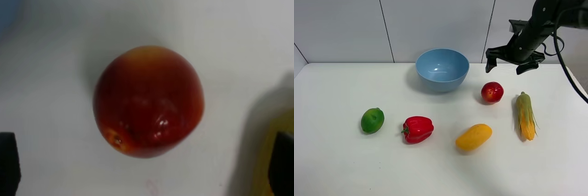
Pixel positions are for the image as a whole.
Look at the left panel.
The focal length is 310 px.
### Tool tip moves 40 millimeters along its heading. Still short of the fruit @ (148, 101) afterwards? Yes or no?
yes

